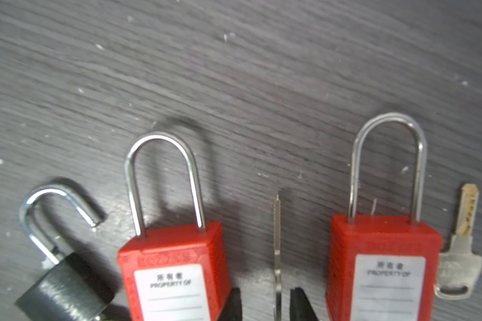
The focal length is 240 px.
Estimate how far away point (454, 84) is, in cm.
10.4
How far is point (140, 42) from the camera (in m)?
0.10
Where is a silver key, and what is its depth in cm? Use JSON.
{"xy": [459, 263], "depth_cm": 11.4}
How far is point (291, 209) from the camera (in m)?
0.11
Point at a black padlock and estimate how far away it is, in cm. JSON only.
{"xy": [65, 300], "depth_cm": 10.9}
